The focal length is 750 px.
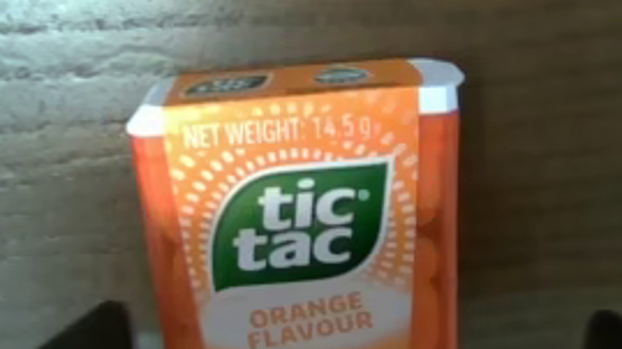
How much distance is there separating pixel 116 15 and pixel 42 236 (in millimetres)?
33

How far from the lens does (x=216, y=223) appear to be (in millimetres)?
85

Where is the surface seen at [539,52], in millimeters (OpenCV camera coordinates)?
(32, -17, 102)

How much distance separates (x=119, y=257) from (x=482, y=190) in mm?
52

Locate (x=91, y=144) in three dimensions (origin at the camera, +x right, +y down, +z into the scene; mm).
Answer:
(-29, -4, 101)

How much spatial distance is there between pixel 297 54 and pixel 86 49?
1.07 inches

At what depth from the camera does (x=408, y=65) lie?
9.6cm

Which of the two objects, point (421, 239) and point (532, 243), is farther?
point (532, 243)

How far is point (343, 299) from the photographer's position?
89mm

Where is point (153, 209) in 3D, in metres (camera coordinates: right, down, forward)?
(-0.017, 0.004, 0.086)

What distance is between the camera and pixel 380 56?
100 mm

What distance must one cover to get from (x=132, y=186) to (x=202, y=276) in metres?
0.02

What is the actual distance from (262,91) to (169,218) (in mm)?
18

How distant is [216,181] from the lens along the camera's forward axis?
0.08 meters

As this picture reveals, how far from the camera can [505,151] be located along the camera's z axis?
107 millimetres

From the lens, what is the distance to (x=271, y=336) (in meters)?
0.09

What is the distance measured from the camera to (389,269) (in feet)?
0.29

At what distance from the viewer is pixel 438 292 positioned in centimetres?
9.0
